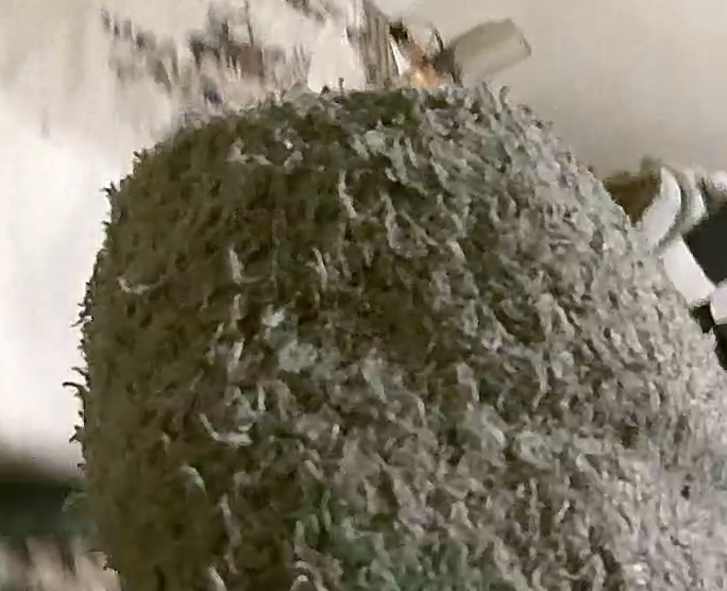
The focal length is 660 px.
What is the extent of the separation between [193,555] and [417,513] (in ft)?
0.088

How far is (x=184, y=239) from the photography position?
3.37 inches

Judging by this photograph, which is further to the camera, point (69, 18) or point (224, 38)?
point (224, 38)

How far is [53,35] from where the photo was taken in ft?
2.240

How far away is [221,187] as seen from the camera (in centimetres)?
8.7

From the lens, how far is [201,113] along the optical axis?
0.851m

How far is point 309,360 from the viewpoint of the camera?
0.252 feet

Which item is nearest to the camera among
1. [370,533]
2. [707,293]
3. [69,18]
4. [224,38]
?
[370,533]

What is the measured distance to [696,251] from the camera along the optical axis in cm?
178.9

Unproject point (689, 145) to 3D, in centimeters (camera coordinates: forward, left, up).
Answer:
(222.3, -121.9, 64.6)

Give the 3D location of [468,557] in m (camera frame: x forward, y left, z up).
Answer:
(0.067, -0.012, -0.029)

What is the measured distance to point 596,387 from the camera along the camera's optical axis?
82 millimetres

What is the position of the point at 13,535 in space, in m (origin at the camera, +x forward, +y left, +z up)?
(0.374, 0.247, -0.148)

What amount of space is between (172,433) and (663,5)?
84.93 inches

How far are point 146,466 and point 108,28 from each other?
868mm

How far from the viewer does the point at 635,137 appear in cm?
219.5

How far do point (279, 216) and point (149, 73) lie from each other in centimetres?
82.4

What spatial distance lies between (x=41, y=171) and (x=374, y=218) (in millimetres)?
389

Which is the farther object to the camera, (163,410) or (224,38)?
(224,38)

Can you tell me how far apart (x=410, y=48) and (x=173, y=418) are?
186.1cm

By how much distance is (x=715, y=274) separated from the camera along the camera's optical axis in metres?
1.777

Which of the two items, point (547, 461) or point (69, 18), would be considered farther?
point (69, 18)

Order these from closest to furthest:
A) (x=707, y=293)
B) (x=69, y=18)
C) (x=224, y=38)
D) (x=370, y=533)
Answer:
1. (x=370, y=533)
2. (x=69, y=18)
3. (x=224, y=38)
4. (x=707, y=293)
